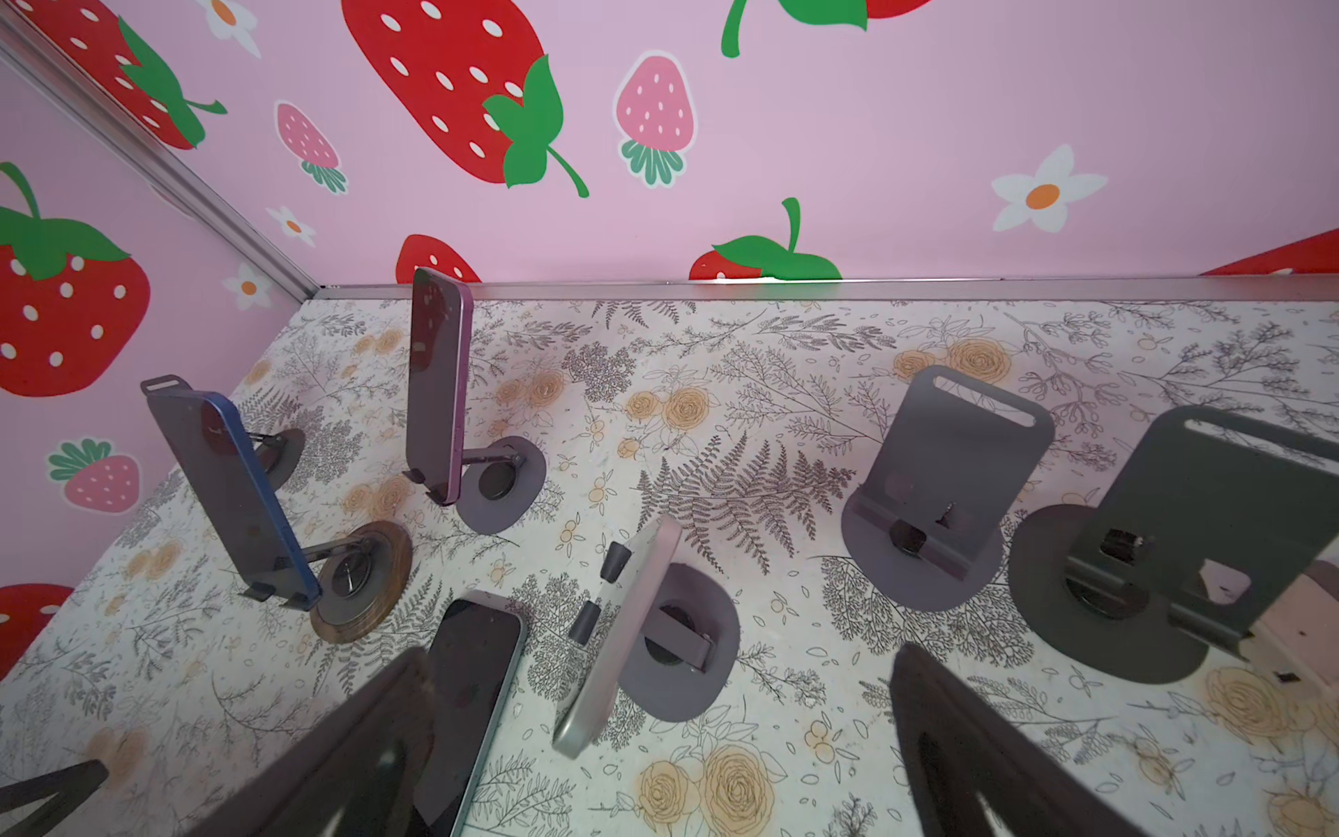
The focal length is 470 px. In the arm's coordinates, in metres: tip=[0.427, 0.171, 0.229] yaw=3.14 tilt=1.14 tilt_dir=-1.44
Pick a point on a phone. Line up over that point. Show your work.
Phone: pixel (623, 630)
Where the gripper would land: (765, 747)
Offset right in the picture ≈ -0.021 m
Offset up in the picture ≈ 0.018 m
Picture right, in the arm's axes = (cos(yaw), sin(yaw)) = (cos(3.14), sin(3.14)) = (-1.000, 0.002)
Picture up, in the arm's axes = (-sin(yaw), cos(yaw)) = (-0.002, -1.000)
Move = offset right · picture right + offset up · picture up = -0.021 · (-1.000, 0.002) + 0.018 · (-0.002, -1.000) = (0.021, -0.018) m
Target = tip + move = (0.427, 0.171) + (0.021, -0.018) = (0.448, 0.153) m
Length of the move = √(0.021² + (-0.018)²) = 0.028 m
Already lined up (within 0.02 m)? 0.028 ≥ 0.02, so no
